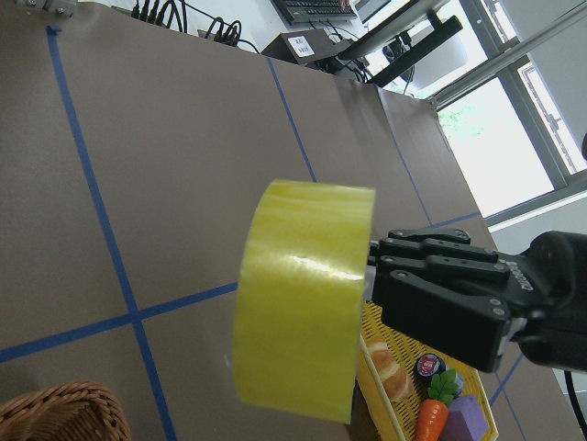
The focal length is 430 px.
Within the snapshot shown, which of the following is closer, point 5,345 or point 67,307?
point 5,345

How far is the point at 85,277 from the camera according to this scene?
1.375 ft

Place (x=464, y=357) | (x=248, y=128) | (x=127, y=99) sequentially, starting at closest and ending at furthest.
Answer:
(x=464, y=357) → (x=127, y=99) → (x=248, y=128)

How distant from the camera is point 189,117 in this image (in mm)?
601

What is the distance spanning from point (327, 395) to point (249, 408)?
13.30 inches

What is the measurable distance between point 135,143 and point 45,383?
282 millimetres

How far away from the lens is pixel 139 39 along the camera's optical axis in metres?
0.589

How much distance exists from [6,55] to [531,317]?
0.530 metres

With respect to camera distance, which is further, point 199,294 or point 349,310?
point 199,294

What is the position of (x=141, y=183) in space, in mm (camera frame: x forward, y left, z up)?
(505, 180, 46)

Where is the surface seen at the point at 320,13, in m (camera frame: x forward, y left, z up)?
(1.249, -0.079, 0.613)

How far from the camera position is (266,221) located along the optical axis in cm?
20.8

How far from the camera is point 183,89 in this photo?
2.013ft

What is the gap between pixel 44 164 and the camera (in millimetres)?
431

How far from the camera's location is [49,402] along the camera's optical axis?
298 mm

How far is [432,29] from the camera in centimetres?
117.8

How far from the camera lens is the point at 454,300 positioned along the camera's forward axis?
202 mm

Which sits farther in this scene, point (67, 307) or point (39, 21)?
point (39, 21)

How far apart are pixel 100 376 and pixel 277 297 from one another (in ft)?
0.950

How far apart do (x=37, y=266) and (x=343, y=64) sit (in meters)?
0.925

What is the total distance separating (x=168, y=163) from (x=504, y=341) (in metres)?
0.448

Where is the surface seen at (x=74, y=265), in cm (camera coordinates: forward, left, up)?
(41.5, 21.3, -4.2)

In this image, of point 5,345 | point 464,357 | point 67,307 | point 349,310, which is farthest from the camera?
point 67,307
